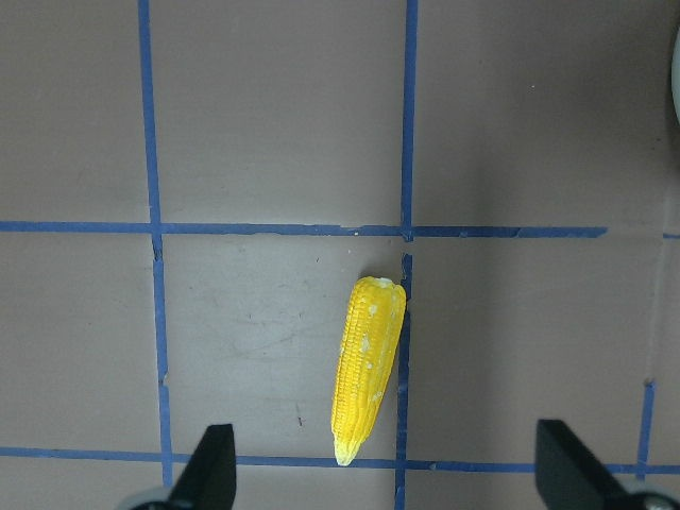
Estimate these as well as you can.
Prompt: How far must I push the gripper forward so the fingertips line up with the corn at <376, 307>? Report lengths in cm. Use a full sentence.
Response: Counting only the direction the gripper points, the corn at <376, 307> is ahead of the jaw tips by 27.3 centimeters.

